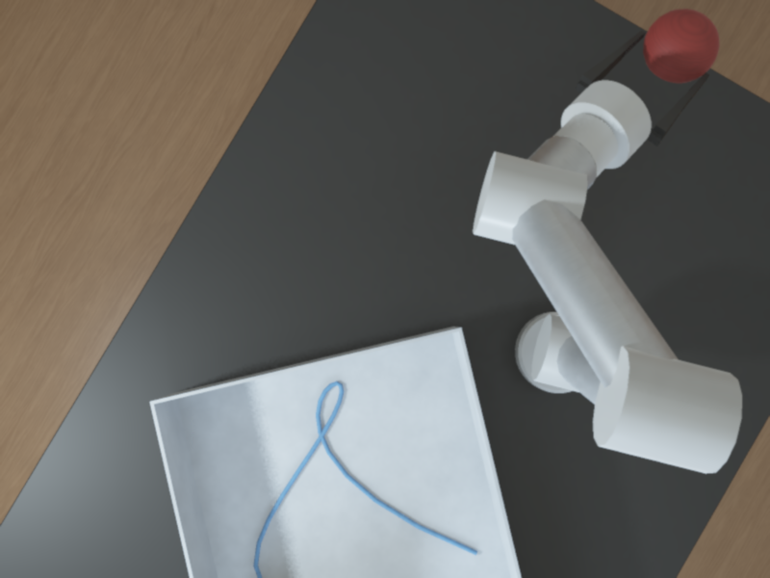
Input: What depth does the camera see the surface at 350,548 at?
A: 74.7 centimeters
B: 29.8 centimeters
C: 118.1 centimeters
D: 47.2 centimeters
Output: C: 118.1 centimeters
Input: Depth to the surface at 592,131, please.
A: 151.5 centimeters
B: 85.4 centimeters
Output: B: 85.4 centimeters
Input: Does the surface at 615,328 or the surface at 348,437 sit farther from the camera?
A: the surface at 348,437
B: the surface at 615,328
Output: A: the surface at 348,437
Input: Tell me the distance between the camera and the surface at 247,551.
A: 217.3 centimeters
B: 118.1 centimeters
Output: B: 118.1 centimeters
